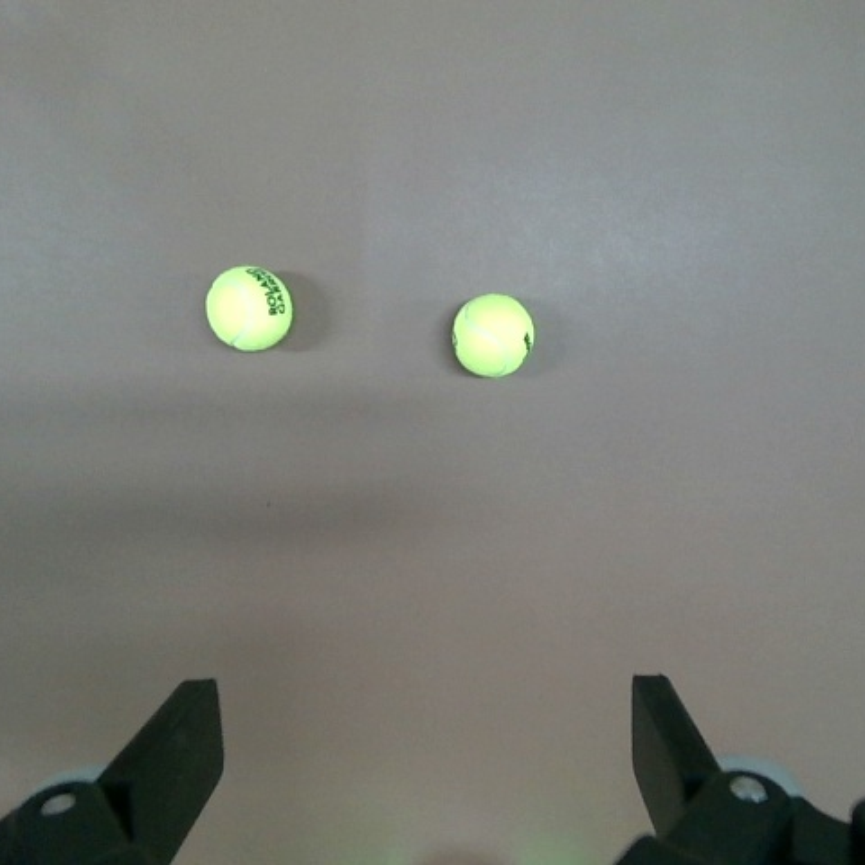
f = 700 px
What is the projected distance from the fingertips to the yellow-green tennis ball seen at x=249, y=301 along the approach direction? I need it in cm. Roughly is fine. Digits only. 40
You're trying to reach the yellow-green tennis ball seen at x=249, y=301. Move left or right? left
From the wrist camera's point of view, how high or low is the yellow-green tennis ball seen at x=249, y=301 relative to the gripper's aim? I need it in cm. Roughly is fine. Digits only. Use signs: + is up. 12
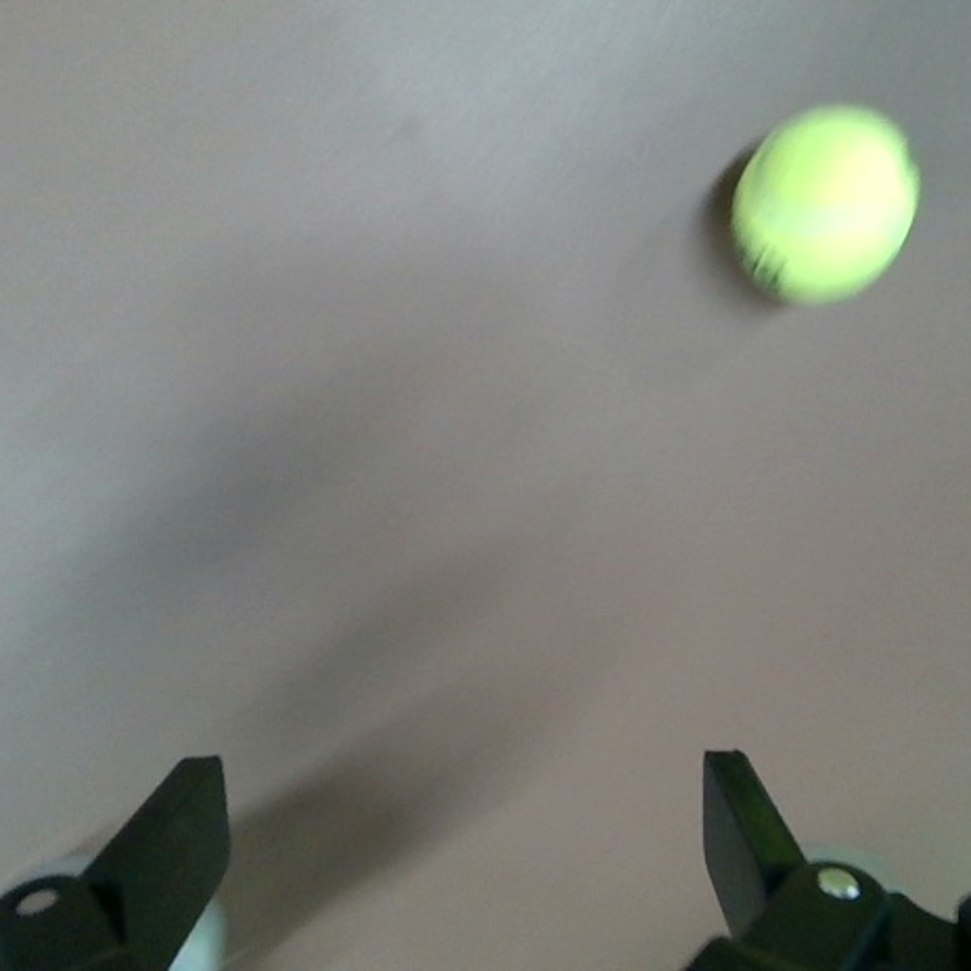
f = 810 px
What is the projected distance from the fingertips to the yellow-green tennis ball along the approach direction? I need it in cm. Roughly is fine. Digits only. 15
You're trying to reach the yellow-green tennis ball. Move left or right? right
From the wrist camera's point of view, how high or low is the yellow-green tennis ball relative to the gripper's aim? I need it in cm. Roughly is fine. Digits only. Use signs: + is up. 15
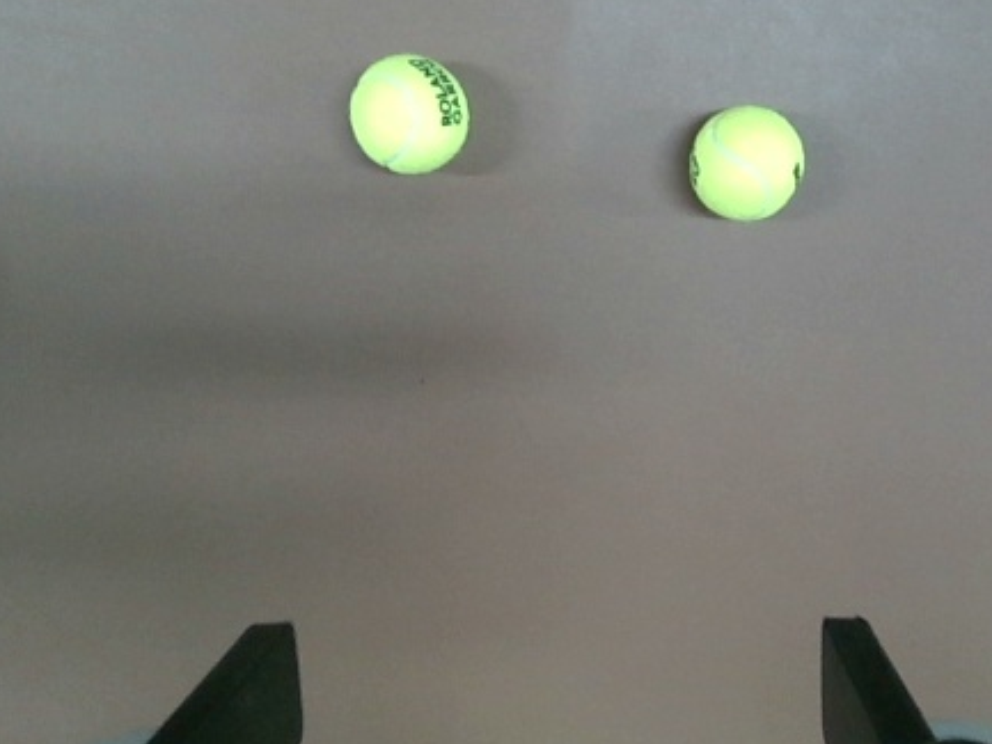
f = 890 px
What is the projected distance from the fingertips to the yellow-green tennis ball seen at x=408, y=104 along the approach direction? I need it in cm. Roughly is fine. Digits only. 34
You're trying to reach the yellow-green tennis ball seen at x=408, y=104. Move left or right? left
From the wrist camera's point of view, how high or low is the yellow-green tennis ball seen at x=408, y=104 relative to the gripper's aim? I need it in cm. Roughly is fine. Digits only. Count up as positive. 14
